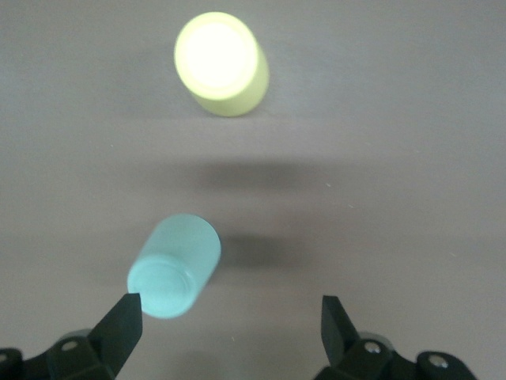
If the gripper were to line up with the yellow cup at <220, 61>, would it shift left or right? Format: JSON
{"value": "left"}

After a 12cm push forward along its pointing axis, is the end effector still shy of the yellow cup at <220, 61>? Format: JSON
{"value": false}

